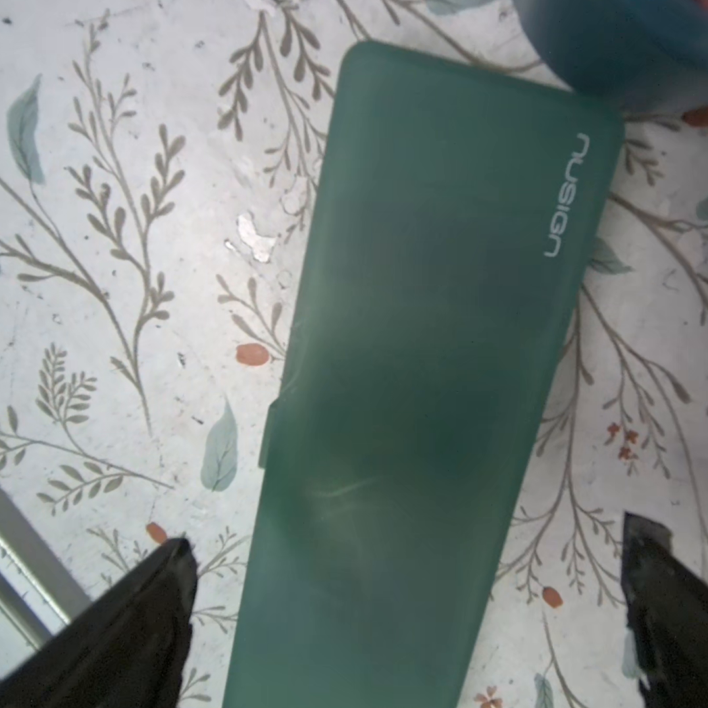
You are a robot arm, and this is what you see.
**Question:** How far is the green pencil case at (x=469, y=162) in front of your fingers, counting only the gripper's forward direction in meters? A rough figure will do.
**Answer:** Roughly 0.05m.

**Question:** what's the in-plane offset to the green pencil case at (x=469, y=162) from the tool tip's line
(in meters) A rough figure will do.
**Answer:** The offset is 0.01m right and 0.07m up.

